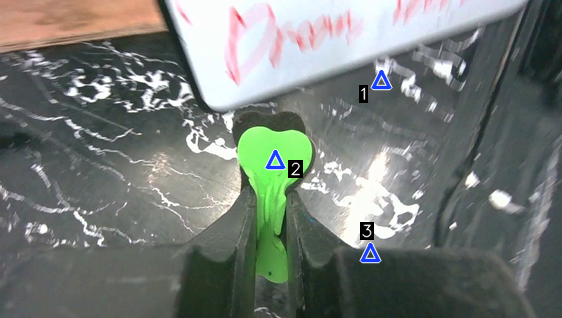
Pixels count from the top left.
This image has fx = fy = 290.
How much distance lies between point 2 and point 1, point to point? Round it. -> ~8 inches.
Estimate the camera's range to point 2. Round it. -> ~5 inches.
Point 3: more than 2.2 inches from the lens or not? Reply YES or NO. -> NO.
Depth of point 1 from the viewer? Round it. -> ~11 inches.
